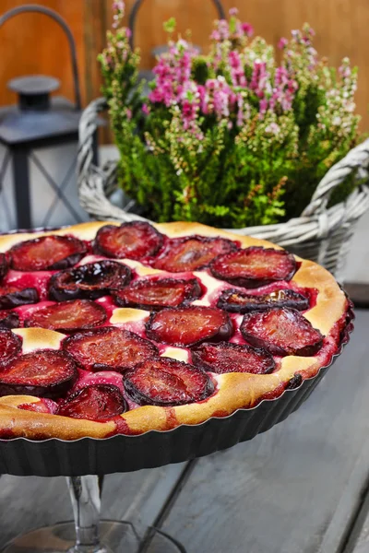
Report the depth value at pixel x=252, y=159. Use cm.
88.7 centimetres
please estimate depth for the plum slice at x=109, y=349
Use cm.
67.0 centimetres
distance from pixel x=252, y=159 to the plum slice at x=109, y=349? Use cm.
25.8 centimetres
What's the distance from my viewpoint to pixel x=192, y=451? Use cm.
62.7 centimetres
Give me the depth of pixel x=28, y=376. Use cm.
64.9 centimetres
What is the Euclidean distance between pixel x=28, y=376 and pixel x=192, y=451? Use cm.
8.8 centimetres
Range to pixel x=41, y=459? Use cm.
60.9 centimetres
